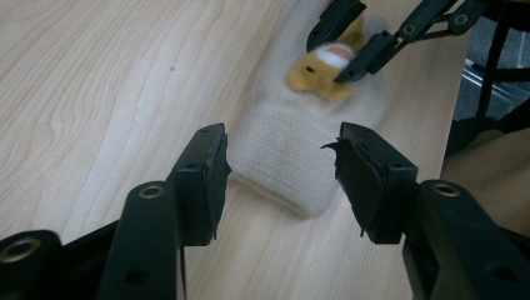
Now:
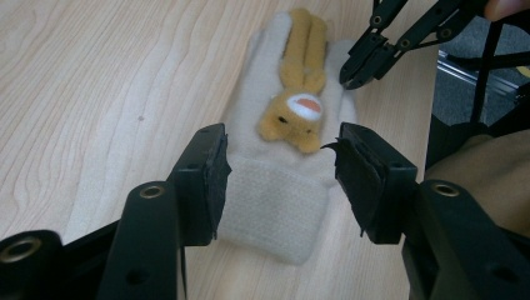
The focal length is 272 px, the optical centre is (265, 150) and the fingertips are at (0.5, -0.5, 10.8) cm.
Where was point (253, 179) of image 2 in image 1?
[279, 126]
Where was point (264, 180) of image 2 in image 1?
[290, 128]
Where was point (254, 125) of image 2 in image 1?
[284, 75]
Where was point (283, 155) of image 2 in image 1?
[310, 106]
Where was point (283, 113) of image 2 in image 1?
[311, 62]
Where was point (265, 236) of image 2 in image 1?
[286, 182]
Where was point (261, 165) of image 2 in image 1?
[289, 114]
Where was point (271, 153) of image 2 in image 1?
[299, 103]
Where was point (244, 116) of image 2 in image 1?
[275, 67]
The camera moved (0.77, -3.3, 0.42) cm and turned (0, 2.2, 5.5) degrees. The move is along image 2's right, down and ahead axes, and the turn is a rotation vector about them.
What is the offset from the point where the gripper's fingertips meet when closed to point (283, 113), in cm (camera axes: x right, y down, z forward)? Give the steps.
In image 1: (311, 62)
Lens distortion: small
Without the rotation = (311, 62) rotated by (0, -2.2, -5.5) degrees = (292, 59)
Shift in y = 59 - 113 = -54 px
Pixels from centre = 59 - 150 = -91 px
Depth = (focal length · move down - pixels from centre · move ahead) / shift = (272 · (-3.3) - (-91) · 0.42) / (-54) = (-897.6 - (-38.22)) / (-54) = -859.38 / (-54) = 15.9 cm
Right of the camera = (x - centre x) · depth / focal length = (283 - 265) · 15.9 / 272 = 1.1 cm
Down from the camera = (y - centre y) · depth / focal length = (113 - 150) · 15.9 / 272 = -2.2 cm
From the fingertips = (right, down, depth) - fingertips = (1.1, -2.2, 15.9) - (0.5, -0.5, 10.8) = (0.6, -1.7, 5.1) cm
If I closed now, would that point be between the fingertips? no
